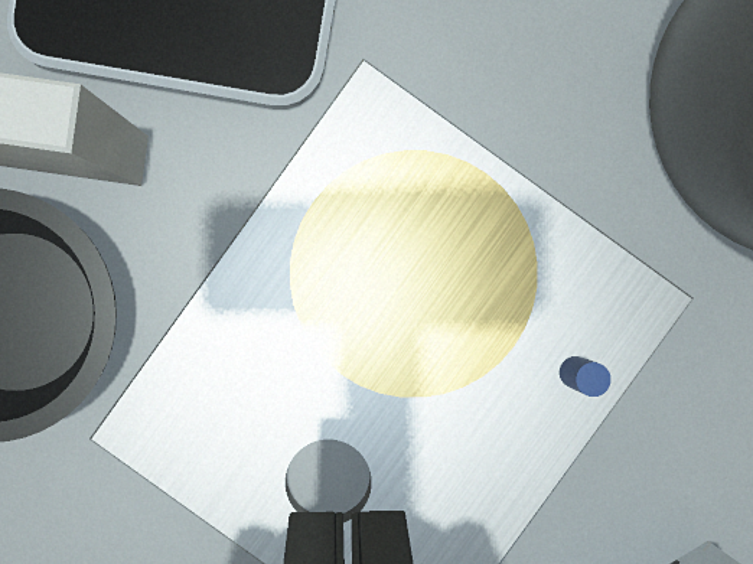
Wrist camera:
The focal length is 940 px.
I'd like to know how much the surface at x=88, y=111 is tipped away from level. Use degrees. about 90°
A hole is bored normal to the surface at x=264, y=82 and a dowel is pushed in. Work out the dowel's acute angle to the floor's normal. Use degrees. about 0°
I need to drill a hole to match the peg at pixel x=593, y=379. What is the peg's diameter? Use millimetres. about 7 mm
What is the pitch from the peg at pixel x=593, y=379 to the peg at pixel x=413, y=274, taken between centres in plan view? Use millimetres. about 44 mm
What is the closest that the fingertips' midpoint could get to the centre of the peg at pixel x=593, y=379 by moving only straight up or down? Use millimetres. about 54 mm
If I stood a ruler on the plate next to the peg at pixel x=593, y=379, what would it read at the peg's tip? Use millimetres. about 14 mm
